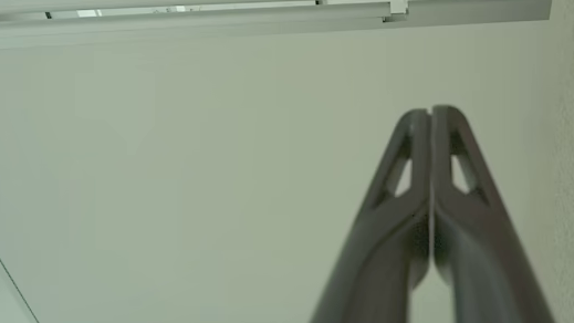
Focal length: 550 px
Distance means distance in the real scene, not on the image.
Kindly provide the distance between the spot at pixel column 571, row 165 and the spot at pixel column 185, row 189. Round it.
69 cm

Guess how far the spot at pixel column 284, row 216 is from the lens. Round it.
96 cm

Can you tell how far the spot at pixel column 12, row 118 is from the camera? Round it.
89 cm

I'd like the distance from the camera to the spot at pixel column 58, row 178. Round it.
95 cm

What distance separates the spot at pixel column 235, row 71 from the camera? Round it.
80 cm

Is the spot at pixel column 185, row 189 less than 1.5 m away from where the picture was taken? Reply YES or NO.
YES

